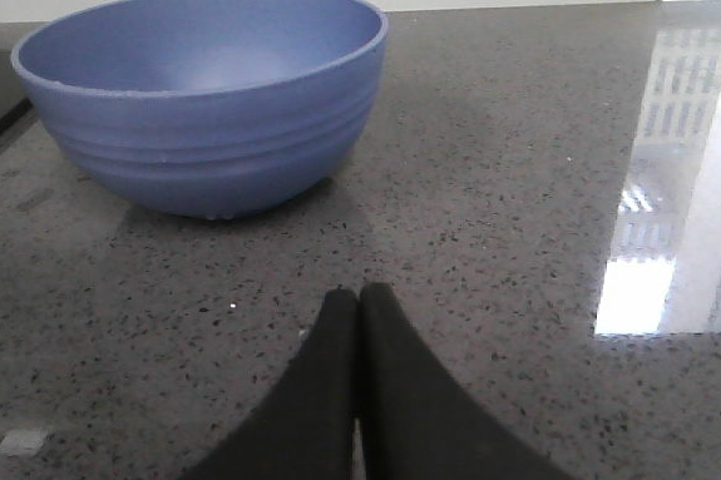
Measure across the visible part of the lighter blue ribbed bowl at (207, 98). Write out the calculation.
Real size ≈ 11.6 cm
Opposite edges: (37, 109), (374, 98)
Size in the image = √((374 − 37)² + (109 − 98)²) = 337 px
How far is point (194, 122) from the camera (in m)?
0.18
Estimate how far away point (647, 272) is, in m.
0.23
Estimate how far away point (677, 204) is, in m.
0.27
